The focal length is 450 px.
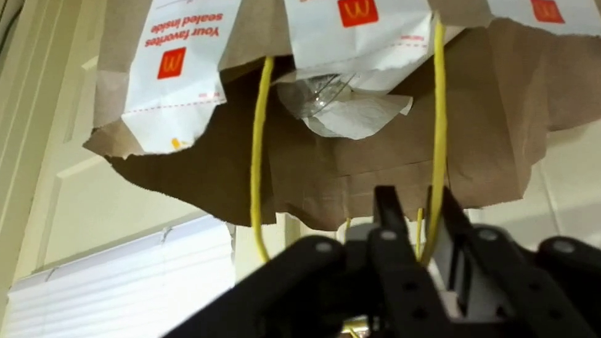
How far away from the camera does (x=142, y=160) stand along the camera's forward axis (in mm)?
302

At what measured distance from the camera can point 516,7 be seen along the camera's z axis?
0.183 metres

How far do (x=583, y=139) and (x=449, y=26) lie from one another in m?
0.360

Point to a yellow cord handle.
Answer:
[440, 101]

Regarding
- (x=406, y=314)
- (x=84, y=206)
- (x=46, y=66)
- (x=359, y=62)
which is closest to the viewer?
(x=406, y=314)

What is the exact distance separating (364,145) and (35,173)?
1.173m

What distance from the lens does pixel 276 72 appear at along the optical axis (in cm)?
20.8

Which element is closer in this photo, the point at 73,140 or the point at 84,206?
the point at 84,206

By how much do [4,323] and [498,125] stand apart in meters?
1.215

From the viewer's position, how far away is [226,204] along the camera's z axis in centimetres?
37.7

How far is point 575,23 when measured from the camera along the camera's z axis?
0.624ft

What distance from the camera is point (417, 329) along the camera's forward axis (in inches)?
3.27

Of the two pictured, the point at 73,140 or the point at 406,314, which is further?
the point at 73,140

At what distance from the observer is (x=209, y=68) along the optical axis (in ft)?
0.644

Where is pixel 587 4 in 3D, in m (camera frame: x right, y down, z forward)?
(0.130, -0.075, 0.198)

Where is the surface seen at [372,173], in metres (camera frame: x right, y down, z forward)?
(0.071, 0.005, 0.441)

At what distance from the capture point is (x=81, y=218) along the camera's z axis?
1.143m

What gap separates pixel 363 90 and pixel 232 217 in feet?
0.501
